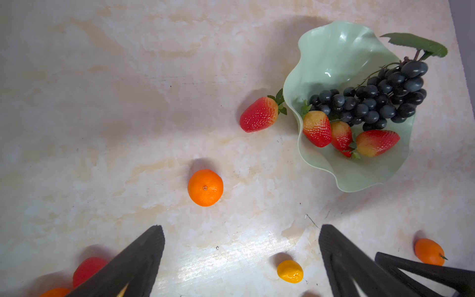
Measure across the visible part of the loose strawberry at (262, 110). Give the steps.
Real size ≈ 4.0 cm
Edges: (257, 99), (269, 126)
Size in the image = √((269 − 257)² + (126 − 99)²) = 30 px
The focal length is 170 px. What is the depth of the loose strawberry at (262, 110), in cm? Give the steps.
Depth = focal length × real size ÷ size in the image = 170 × 4.0 ÷ 30 = 22.7 cm
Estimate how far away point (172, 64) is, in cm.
23.2
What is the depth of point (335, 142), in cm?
26.6
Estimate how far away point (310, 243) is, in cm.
26.5
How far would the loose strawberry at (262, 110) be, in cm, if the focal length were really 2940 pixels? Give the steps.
Depth = focal length × real size ÷ size in the image = 2940 × 4.0 ÷ 30 = 392.0 cm
